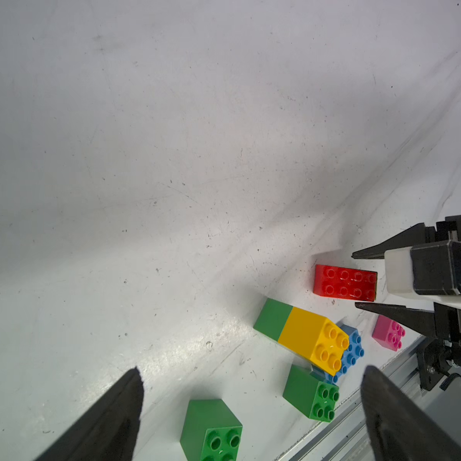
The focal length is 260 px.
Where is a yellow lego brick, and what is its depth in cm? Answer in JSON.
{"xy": [312, 337], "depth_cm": 19.3}
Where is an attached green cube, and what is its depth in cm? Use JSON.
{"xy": [276, 311], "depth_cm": 23.7}
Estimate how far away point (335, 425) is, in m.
0.076
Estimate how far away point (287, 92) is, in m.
0.276
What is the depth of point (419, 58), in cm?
42.0
